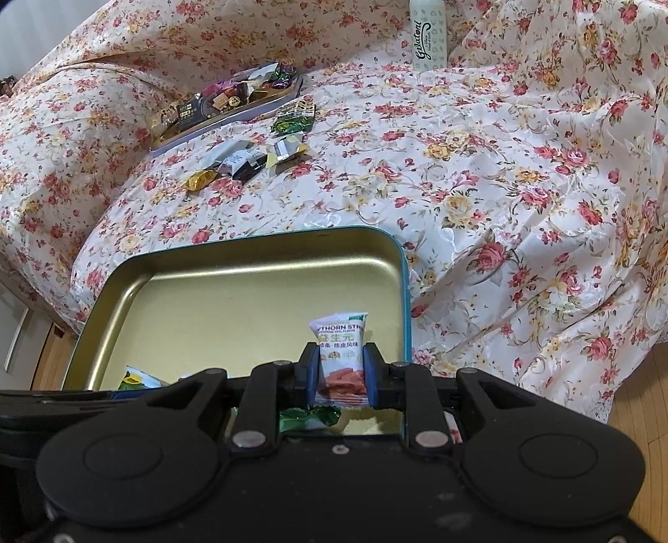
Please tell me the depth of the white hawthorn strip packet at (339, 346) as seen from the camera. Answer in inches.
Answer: 5.6 inches
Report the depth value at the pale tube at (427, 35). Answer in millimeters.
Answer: 406 millimeters
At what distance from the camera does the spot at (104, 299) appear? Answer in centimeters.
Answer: 26.6 centimeters
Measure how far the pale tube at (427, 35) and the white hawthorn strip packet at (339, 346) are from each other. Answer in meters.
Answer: 0.537 meters
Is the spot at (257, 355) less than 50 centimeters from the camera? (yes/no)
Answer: Yes
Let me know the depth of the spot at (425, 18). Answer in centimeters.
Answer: 38.2 centimeters
